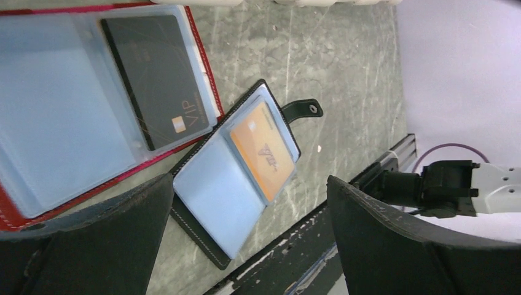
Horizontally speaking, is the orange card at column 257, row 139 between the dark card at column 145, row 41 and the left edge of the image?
no
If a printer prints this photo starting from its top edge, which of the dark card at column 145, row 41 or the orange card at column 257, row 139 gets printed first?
the dark card
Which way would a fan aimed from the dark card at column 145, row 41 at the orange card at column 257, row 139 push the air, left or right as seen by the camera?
right
